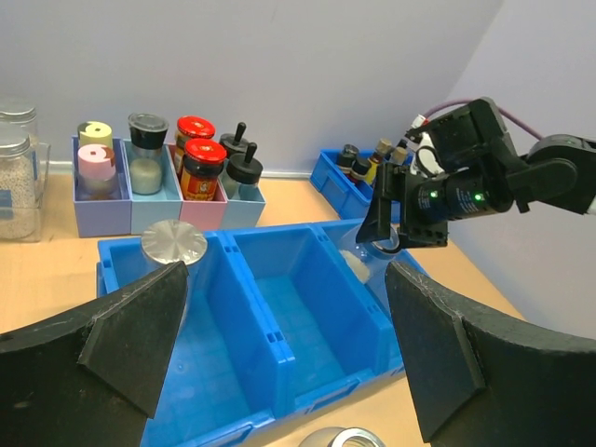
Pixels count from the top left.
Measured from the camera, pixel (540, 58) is 756 mm away.
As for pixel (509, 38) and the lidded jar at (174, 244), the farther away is pixel (509, 38).
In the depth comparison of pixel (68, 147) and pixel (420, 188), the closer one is pixel (420, 188).
